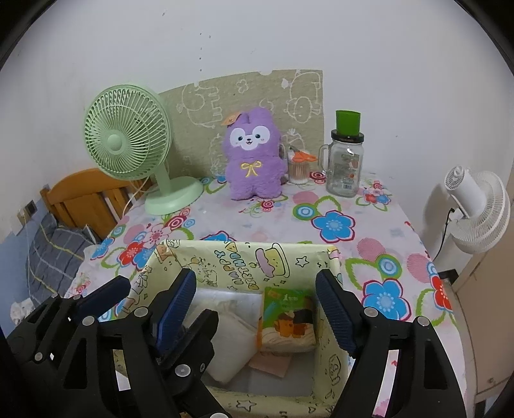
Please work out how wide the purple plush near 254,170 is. 0.119 metres.
